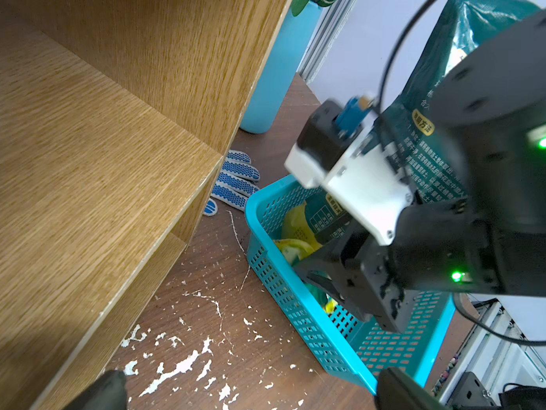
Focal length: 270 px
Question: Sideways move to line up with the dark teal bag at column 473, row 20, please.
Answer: Right by 0.180 m

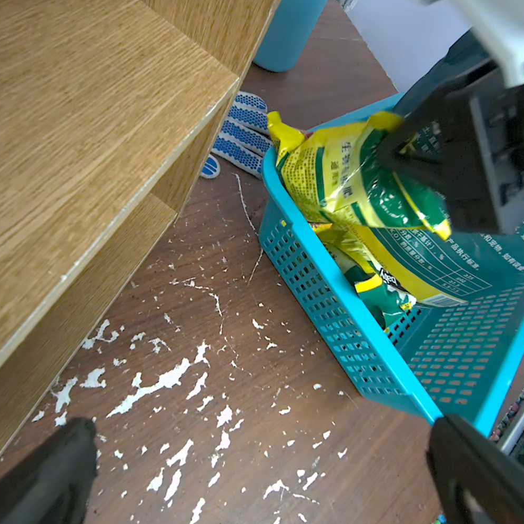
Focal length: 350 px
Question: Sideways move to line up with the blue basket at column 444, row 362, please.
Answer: Right by 0.184 m

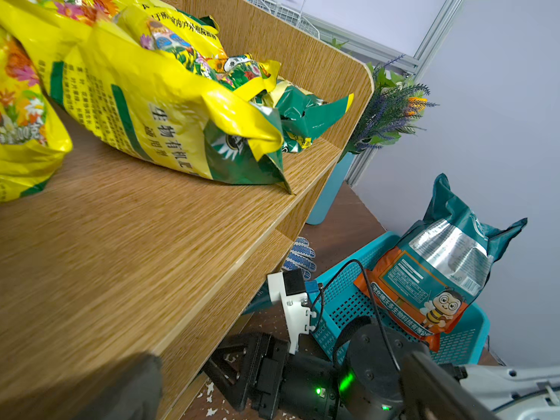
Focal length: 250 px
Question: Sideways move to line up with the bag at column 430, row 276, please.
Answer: Right by 0.272 m

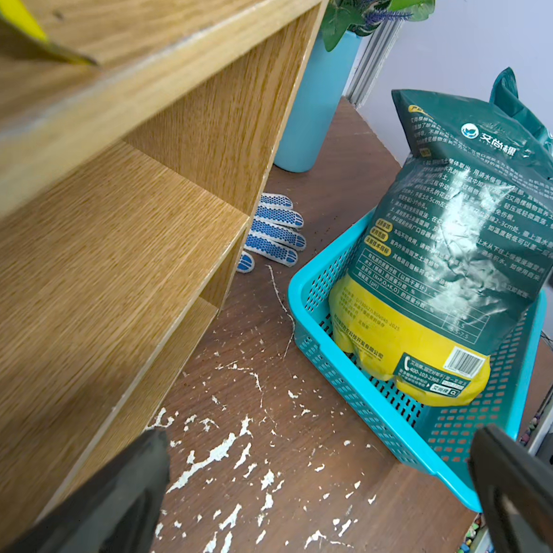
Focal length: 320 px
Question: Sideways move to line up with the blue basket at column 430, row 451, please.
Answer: Right by 0.101 m

